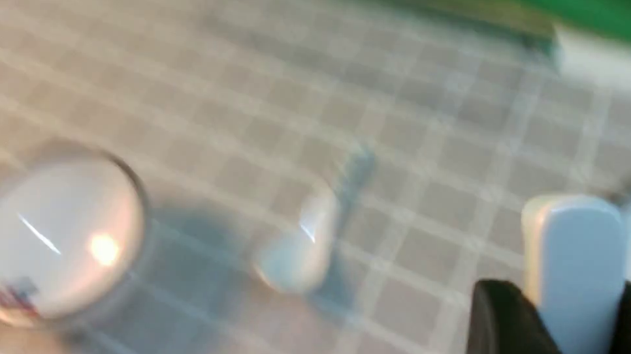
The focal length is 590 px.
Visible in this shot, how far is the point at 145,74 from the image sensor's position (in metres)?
0.469

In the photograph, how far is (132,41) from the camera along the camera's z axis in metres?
0.488

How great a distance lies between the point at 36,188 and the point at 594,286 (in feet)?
1.209

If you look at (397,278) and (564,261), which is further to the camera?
(397,278)

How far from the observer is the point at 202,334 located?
1.181ft

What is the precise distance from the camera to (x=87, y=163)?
14.81 inches

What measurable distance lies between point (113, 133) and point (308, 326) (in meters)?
0.211

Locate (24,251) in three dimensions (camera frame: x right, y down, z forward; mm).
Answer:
(-179, 46, 374)

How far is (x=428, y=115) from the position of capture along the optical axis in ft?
1.371

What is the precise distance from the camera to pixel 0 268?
0.365 metres

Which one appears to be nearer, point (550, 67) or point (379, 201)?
point (379, 201)

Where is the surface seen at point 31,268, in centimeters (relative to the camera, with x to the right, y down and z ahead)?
(-17.2, 5.6, 36.6)

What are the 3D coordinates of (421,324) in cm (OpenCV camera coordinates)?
(6.2, 8.7, 34.6)

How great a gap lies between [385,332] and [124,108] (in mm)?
259

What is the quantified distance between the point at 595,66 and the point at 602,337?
373mm

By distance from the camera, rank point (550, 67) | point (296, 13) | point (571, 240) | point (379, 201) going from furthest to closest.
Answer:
point (296, 13) > point (550, 67) > point (379, 201) > point (571, 240)

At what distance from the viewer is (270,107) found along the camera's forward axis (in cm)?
43.9

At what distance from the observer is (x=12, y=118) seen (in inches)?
18.27

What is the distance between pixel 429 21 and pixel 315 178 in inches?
6.32

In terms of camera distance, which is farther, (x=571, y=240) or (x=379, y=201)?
(x=379, y=201)

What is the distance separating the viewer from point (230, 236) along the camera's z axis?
0.391 metres

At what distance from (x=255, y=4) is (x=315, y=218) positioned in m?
0.206

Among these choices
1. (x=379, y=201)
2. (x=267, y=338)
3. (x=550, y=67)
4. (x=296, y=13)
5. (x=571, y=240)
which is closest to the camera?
(x=571, y=240)
